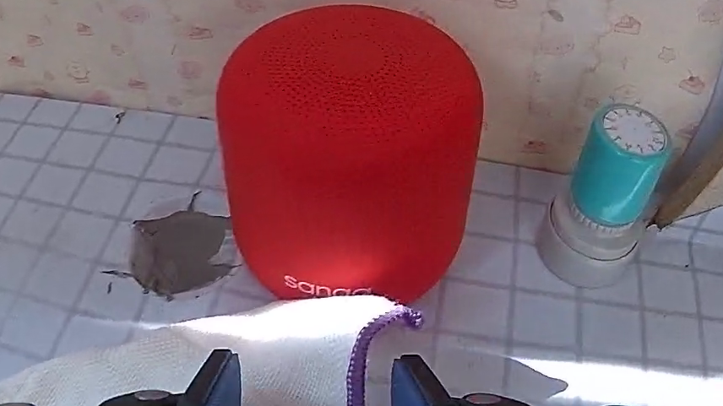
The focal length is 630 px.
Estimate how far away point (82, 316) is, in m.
0.207
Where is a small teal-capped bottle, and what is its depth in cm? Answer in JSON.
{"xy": [626, 153], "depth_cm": 16.8}
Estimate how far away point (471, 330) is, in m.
0.201
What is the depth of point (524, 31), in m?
0.194
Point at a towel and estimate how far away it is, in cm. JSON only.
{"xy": [301, 354], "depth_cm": 17.3}
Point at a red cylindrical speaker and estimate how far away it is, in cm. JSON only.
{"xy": [349, 115], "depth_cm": 15.6}
